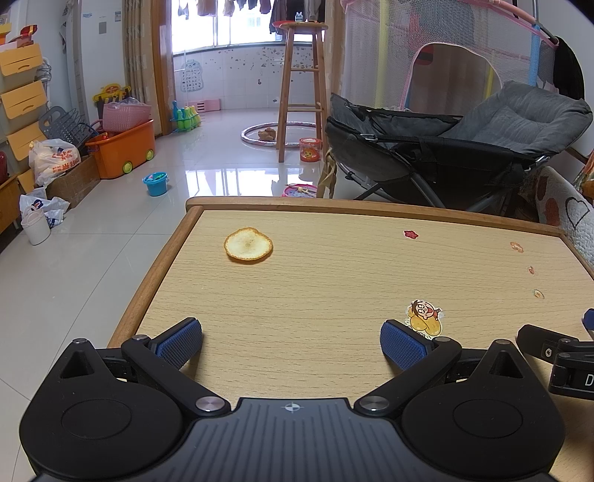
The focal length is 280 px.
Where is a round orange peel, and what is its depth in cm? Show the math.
Position in the image: (247, 244)
Endpoints: (223, 244), (273, 245)
Size in pixels = sqrt((273 - 223)**2 + (245 - 244)**2) = 50 px
True size ~ 4.0 cm
Depth = focal length * true size / size in pixels = 280 * 4.0 / 50 = 22.4 cm
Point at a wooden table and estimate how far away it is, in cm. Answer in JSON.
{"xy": [297, 281], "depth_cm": 19.5}
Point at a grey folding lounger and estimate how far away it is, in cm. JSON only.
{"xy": [464, 148], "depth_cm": 48.5}
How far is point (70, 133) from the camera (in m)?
1.291
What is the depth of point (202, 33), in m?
2.795
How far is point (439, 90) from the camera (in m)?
1.339
